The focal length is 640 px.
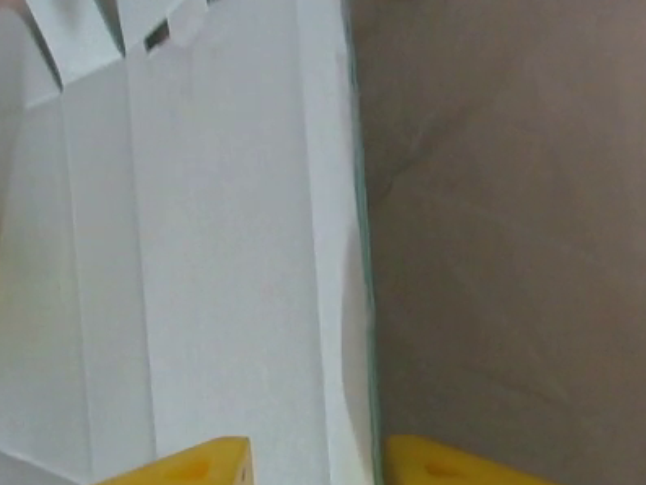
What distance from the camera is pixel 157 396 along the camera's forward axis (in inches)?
7.11

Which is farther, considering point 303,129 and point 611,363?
point 303,129

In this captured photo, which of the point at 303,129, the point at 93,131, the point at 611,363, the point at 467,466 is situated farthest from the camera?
the point at 93,131

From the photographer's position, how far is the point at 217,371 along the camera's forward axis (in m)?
0.162

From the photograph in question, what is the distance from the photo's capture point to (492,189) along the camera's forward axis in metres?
0.123

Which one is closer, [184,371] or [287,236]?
[287,236]

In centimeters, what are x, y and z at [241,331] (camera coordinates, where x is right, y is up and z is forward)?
(-2.0, -2.1, 15.5)

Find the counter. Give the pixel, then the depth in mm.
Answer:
[606,161], 110 mm

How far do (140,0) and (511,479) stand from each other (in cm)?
15.5

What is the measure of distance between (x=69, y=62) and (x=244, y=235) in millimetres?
99

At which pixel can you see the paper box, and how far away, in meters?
[199, 243], 0.164 meters

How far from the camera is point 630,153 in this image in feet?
0.352

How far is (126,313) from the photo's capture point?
0.623 feet

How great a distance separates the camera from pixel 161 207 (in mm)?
175

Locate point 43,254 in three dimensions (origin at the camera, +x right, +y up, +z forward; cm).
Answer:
(-10.0, -0.4, 22.5)

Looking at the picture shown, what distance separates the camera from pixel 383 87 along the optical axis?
0.450 ft

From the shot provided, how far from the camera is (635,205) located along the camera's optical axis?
4.24 inches

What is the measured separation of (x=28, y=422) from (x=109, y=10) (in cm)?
15.6

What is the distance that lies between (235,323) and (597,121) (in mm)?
92
